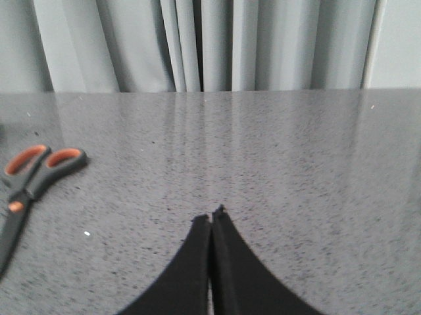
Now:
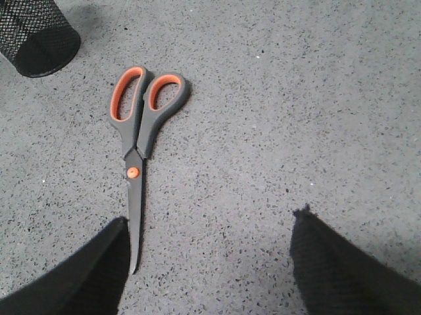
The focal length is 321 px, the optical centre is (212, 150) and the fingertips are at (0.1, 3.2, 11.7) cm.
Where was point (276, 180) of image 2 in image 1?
[159, 204]
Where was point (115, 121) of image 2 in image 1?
[8, 176]
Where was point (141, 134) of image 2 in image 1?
[32, 183]
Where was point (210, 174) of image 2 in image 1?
[98, 206]
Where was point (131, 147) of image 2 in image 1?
[19, 191]
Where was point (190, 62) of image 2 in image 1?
[91, 148]
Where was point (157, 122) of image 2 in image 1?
[51, 175]
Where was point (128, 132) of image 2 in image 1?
[19, 182]
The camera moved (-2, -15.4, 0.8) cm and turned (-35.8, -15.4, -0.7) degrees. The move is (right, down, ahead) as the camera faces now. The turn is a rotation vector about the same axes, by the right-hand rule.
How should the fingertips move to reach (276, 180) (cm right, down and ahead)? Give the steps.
In image 1: (159, 204)
Lens distortion: small
Without the rotation = (159, 204) rotated by (35.8, 15.4, 0.7) degrees = (249, -9)
Shift in y = -9 - 180 = -189 px
Pixels from centre = -9 - 150 = -159 px
Depth = (focal length × move down - pixels from centre × move ahead) / shift = (321 × (-15.4) - (-159) × 0.8) / (-189) = (-4943.4 - (-127.2)) / (-189) = -4816.2 / (-189) = 25.5 cm
Right of the camera = (x - centre x) × depth / focal length = (276 - 212) × 25.5 / 321 = 5.1 cm
Down from the camera = (y - centre y) × depth / focal length = (180 - 150) × 25.5 / 321 = 2.4 cm
Offset = (right, down, depth) - fingertips = (5.1, 2.4, 25.5) - (0.1, 3.2, 11.7) = (5.0, -0.8, 13.8) cm
If I closed now, would that point be between the fingertips? no
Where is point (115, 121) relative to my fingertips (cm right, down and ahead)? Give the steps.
In image 1: (8, 176)
Lens distortion: small
Without the rotation = (8, 176) rotated by (35.8, 15.4, 0.7) degrees = (96, -36)
Shift in y = -36 - 121 = -157 px
Pixels from centre = -36 - 150 = -186 px
Depth = (focal length × move down - pixels from centre × move ahead) / shift = (321 × (-15.4) - (-186) × 0.8) / (-157) = (-4943.4 - (-148.8)) / (-157) = -4794.6 / (-157) = 30.5 cm
Right of the camera = (x - centre x) × depth / focal length = (115 - 212) × 30.5 / 321 = -9.2 cm
Down from the camera = (y - centre y) × depth / focal length = (121 - 150) × 30.5 / 321 = -2.8 cm
Offset = (right, down, depth) - fingertips = (-9.2, -2.8, 30.5) - (0.1, 3.2, 11.7) = (-9.3, -6.0, 18.8) cm
If I closed now, would that point be between the fingertips? no
